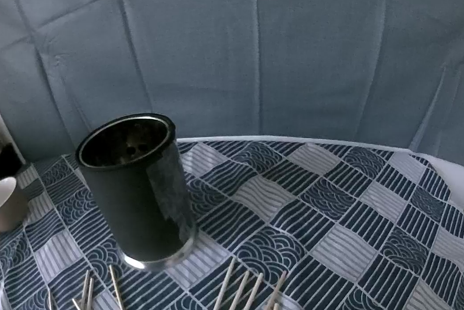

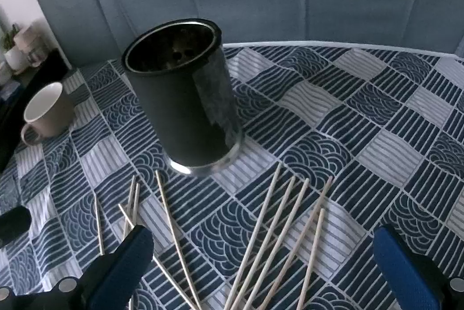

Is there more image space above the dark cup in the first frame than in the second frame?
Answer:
Yes
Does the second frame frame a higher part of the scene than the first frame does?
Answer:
No
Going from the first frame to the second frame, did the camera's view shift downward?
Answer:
Yes
